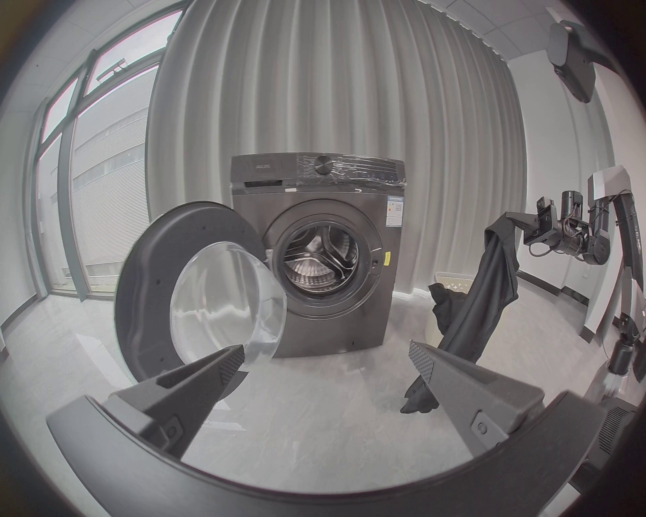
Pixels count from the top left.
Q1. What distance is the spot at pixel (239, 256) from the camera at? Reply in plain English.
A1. In camera coordinates, the spot at pixel (239, 256) has a depth of 0.378 meters.

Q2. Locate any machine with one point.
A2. (323, 248)

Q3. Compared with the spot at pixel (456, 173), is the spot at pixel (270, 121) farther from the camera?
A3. no

